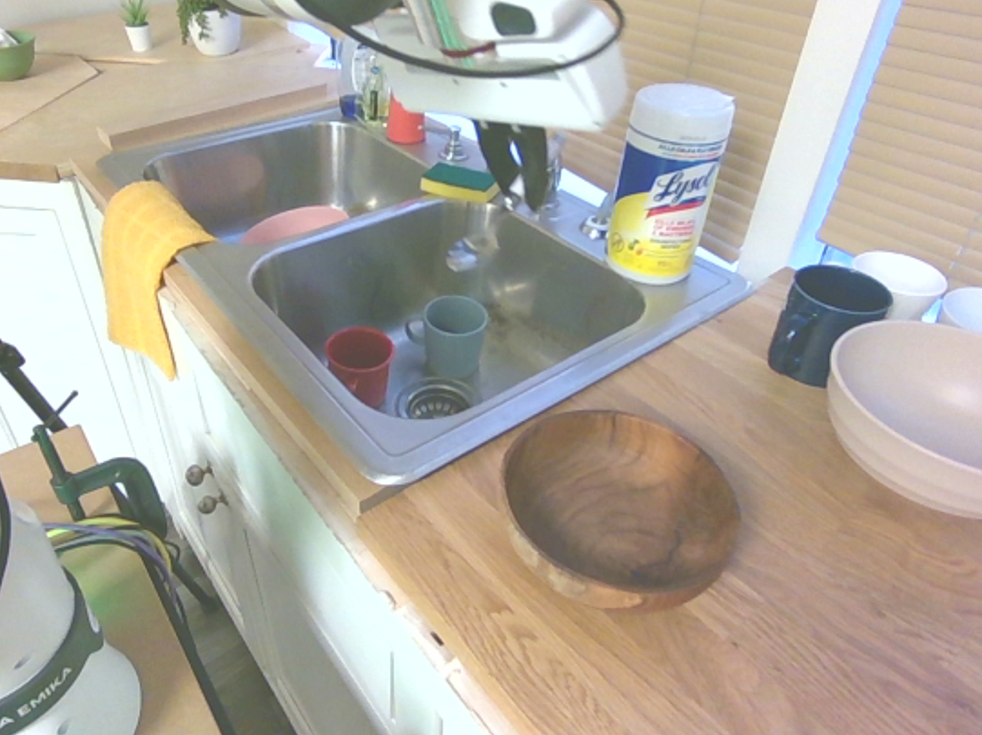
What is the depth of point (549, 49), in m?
0.479
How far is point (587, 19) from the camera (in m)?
0.464
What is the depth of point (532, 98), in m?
0.521
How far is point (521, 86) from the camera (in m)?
0.518
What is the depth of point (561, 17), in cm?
44.9
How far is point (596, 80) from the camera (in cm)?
47.4
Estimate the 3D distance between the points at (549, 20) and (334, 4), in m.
0.136
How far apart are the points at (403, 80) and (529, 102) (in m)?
0.123
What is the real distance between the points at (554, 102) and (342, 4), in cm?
18.0
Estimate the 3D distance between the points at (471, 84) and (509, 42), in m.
0.071
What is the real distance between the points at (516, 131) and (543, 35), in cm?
11.0
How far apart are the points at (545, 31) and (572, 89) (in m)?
0.048
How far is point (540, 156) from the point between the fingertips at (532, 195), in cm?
4.6
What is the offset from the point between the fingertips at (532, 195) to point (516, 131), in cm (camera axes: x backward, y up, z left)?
6.4, 3.9, 2.5
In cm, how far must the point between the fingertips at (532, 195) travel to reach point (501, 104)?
10.9
